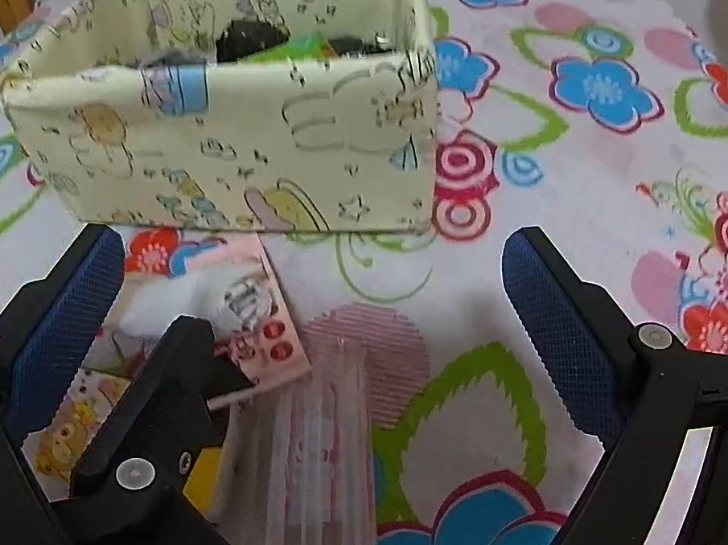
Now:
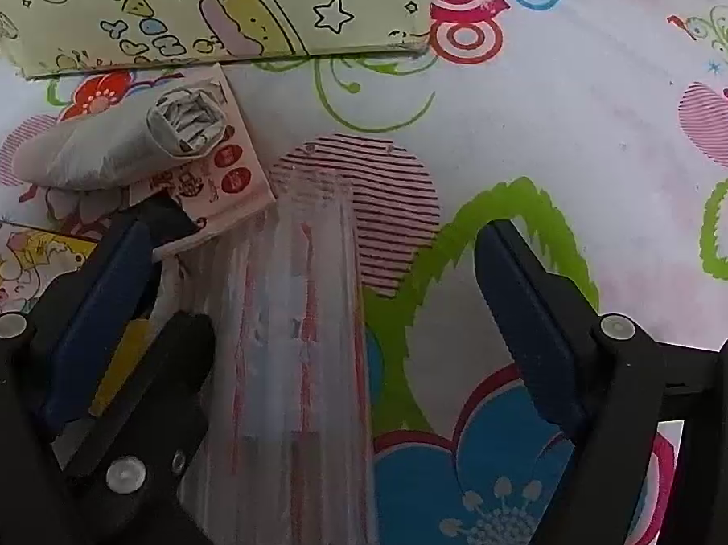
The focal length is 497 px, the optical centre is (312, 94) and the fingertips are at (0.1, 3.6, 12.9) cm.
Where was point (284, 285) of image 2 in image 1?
[317, 425]
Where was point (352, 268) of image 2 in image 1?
[364, 410]
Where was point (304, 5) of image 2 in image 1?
[331, 201]
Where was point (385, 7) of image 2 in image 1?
[396, 203]
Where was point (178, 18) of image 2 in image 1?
[226, 201]
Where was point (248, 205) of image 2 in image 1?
[290, 370]
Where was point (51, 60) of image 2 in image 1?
[107, 214]
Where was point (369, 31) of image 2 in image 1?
[382, 218]
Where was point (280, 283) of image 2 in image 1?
[314, 423]
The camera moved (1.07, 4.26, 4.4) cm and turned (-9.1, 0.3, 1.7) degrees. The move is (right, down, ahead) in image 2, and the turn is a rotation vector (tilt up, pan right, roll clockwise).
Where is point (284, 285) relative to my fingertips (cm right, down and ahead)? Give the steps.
In image 1: (317, 425)
Lens distortion: too large to triangulate
Estimated depth: about 11.3 cm
Right of the camera: about -0.7 cm
Down from the camera: about 4.6 cm
From the fingertips = (right, down, depth) - fingertips = (-0.7, 4.6, 11.3) - (0.1, 3.6, 12.9) = (-0.8, 1.0, -1.6) cm
Would closing now pinch that exact spot? yes
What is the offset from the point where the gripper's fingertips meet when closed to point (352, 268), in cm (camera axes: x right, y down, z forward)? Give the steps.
In image 1: (364, 410)
Lens distortion: too large to triangulate
Estimated depth: about 11.8 cm
Right of the camera: about 1.0 cm
Down from the camera: about 4.4 cm
From the fingertips = (right, down, depth) - fingertips = (1.0, 4.4, 11.8) - (0.1, 3.6, 12.9) = (0.9, 0.8, -1.1) cm
Would closing now pinch that exact spot? yes
